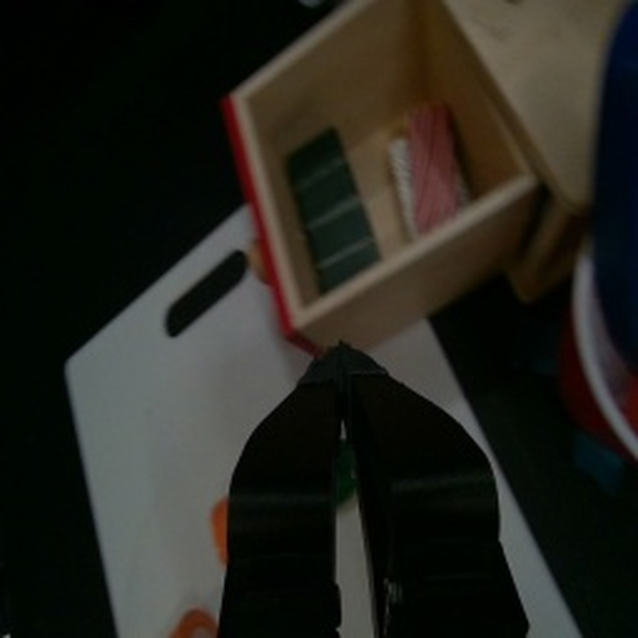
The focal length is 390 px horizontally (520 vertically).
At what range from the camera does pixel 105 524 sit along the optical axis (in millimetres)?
307

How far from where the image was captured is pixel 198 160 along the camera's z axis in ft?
1.157

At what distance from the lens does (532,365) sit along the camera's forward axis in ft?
0.781

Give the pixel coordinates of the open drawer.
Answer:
[399, 195]

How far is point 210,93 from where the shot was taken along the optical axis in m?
0.368

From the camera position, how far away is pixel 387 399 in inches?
3.93

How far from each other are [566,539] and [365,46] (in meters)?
0.242

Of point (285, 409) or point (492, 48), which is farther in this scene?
point (492, 48)

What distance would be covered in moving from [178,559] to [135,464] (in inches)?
2.65

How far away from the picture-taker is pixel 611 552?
0.211 m

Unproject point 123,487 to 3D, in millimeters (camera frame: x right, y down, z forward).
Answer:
(-157, 101, 309)

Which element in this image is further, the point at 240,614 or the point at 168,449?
the point at 168,449

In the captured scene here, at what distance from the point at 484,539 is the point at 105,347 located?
34.8 cm

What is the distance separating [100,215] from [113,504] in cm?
20.3

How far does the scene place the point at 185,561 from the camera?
281mm

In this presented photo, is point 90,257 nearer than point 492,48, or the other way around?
point 492,48

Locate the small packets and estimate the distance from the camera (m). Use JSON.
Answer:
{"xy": [432, 170], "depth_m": 0.236}

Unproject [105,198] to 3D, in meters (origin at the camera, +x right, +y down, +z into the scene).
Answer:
(-0.210, -0.087, 0.379)

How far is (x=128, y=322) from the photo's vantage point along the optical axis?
1.113ft
